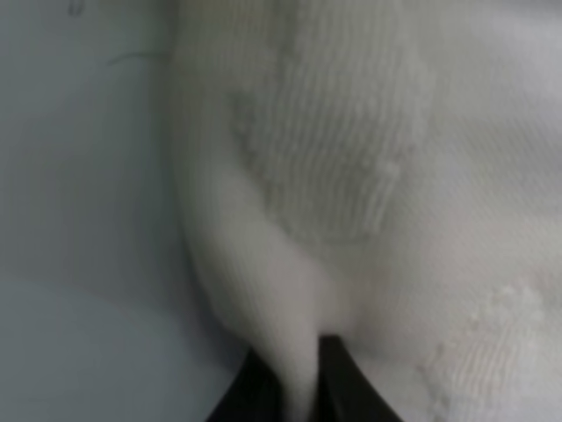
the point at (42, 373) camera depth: 11 cm
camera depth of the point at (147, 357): 11 cm
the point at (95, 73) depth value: 10 cm
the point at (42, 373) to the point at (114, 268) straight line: 3 cm
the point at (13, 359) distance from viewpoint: 11 cm
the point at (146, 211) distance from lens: 10 cm
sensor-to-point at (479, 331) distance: 11 cm
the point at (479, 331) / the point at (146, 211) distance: 7 cm
